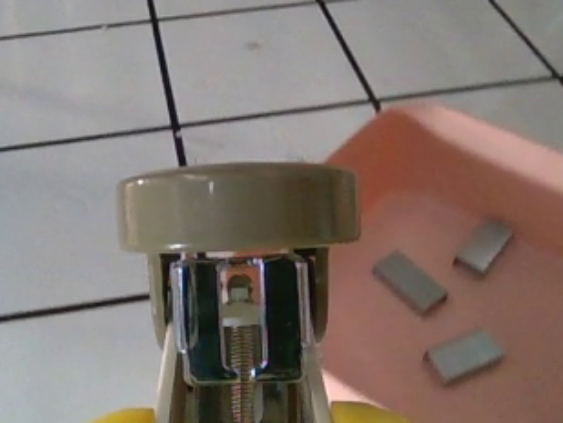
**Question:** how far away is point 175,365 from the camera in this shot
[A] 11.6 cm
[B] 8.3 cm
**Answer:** B

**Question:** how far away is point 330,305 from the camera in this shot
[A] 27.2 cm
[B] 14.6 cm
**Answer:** A

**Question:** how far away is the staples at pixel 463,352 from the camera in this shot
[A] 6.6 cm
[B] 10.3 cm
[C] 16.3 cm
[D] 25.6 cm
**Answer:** D

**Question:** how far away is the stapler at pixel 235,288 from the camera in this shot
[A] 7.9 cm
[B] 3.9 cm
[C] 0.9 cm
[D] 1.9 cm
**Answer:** A

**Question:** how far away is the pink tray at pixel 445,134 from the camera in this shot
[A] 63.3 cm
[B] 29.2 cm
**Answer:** B

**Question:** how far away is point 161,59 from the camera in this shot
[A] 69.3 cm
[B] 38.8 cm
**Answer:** B

